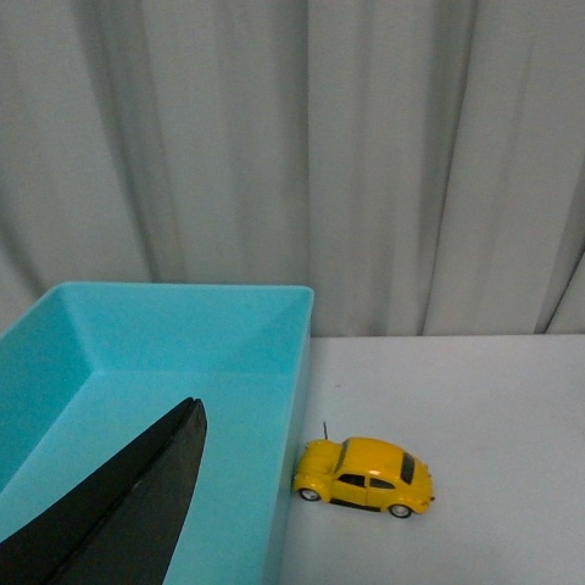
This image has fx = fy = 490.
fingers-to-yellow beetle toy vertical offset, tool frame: 22 cm down
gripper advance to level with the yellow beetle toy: 16 cm
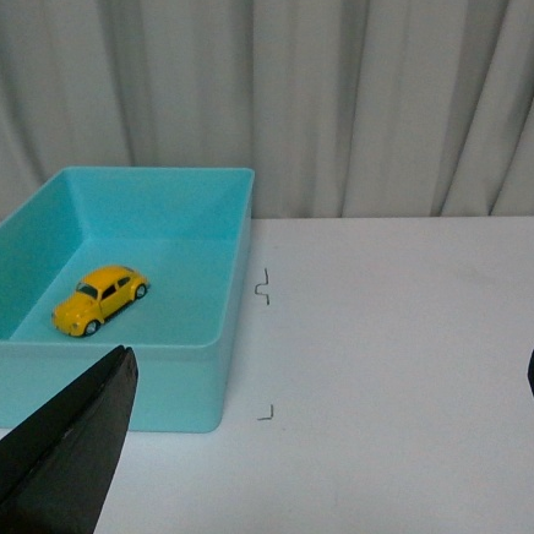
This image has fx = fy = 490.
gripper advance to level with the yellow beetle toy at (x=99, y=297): 31 cm
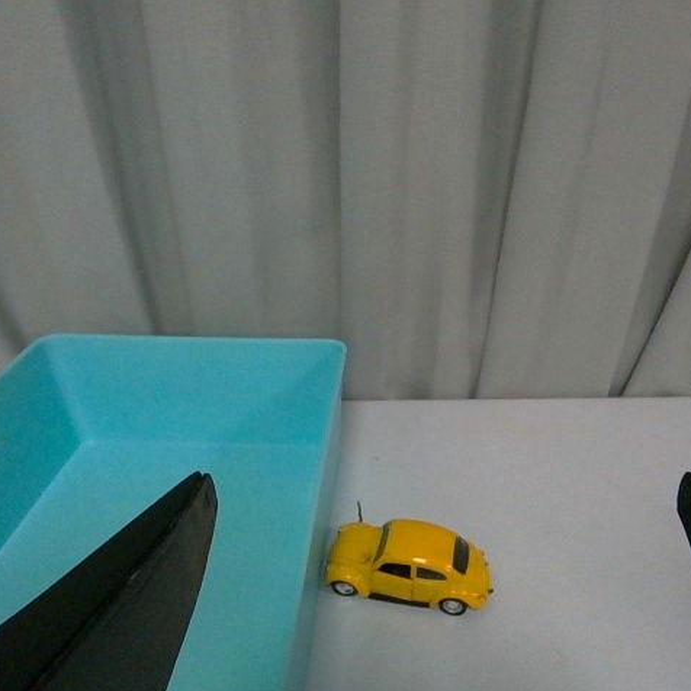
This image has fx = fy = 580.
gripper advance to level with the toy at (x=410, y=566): 16 cm
